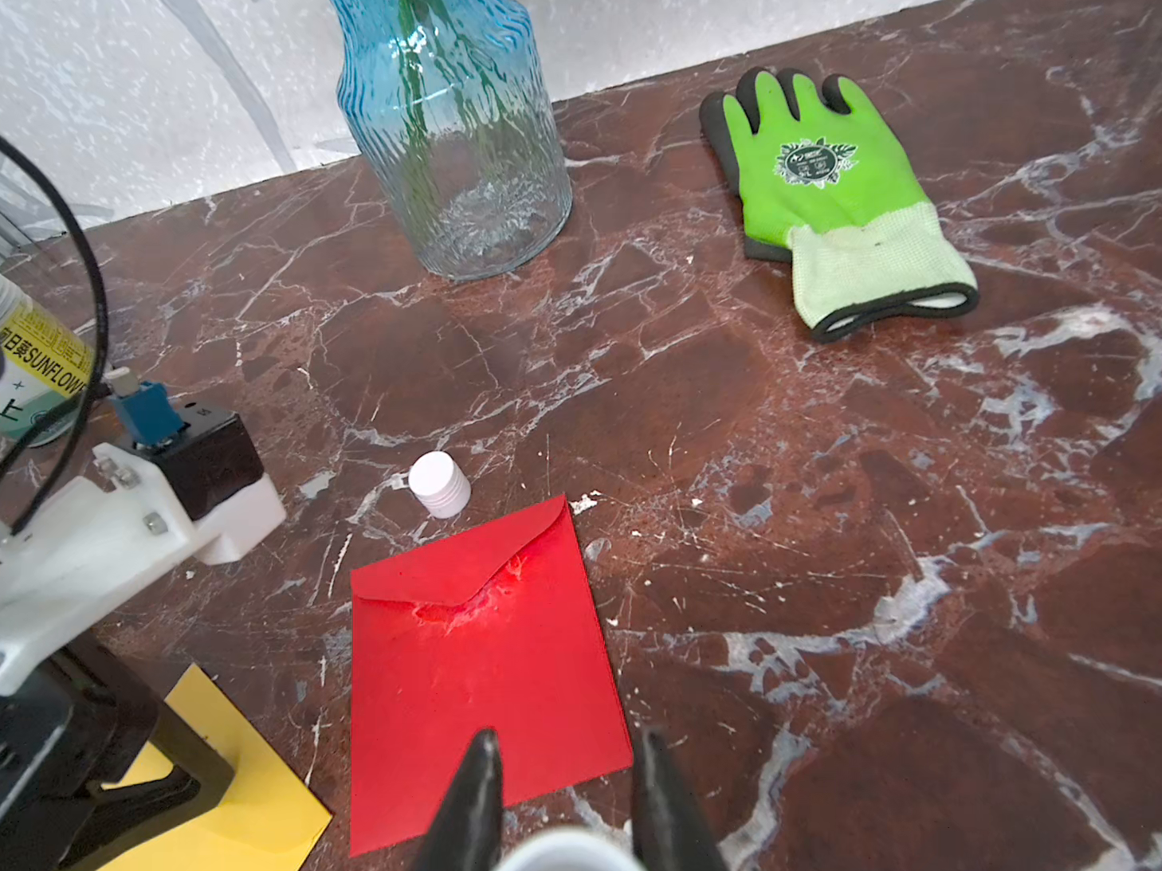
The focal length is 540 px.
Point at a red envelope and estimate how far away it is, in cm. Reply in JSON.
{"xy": [477, 633], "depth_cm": 22.8}
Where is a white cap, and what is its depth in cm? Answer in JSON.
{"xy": [440, 487], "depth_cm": 25.5}
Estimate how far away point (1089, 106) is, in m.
0.313
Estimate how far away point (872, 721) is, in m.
0.181
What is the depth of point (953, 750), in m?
0.172
